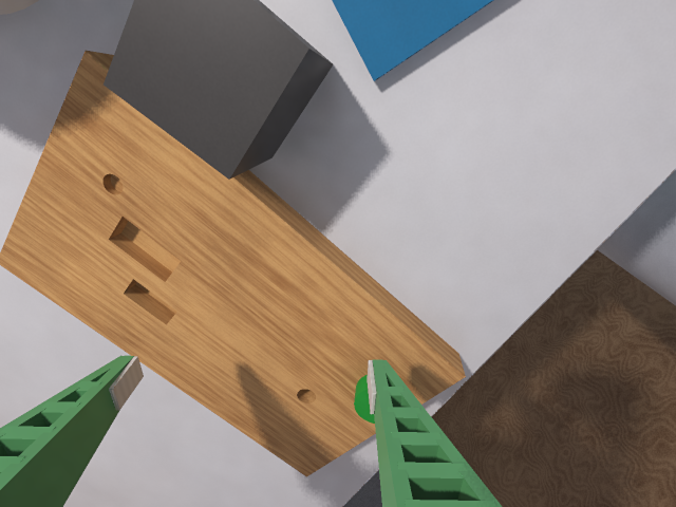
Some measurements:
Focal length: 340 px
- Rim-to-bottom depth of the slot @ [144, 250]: 0.8 cm
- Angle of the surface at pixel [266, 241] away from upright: 90°
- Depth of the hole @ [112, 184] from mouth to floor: 0.4 cm
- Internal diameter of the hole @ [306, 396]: 0.9 cm
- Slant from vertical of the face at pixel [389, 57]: 90°
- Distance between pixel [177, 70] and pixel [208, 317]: 10.2 cm
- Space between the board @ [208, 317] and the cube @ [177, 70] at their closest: 0.8 cm
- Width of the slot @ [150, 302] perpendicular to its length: 1.1 cm
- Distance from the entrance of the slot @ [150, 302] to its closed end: 0.9 cm
